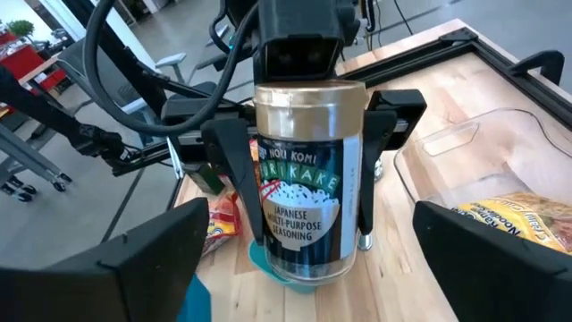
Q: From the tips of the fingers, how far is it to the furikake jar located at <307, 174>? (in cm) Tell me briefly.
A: The furikake jar located at <307, 174> is 3.7 cm away.
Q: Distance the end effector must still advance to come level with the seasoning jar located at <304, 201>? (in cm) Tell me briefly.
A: 3.6 cm forward.
